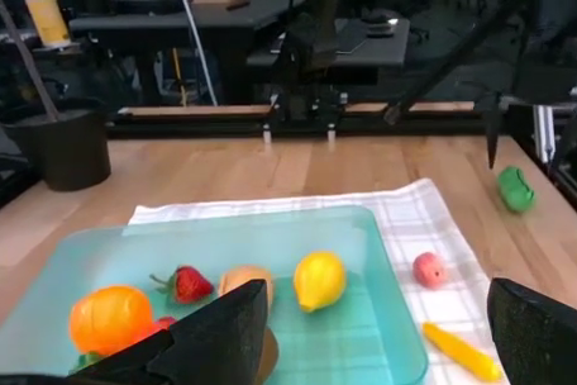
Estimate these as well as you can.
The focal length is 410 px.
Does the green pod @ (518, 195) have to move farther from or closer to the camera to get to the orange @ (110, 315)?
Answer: closer
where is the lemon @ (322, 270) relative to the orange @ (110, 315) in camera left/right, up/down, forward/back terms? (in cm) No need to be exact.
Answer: right: 15 centimeters, up: 3 centimeters, forward: 5 centimeters
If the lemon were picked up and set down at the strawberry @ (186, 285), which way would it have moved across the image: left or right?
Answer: left
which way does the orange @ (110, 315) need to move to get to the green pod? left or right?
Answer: right
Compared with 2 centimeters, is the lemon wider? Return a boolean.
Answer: true
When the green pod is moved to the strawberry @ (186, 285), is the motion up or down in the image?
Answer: down
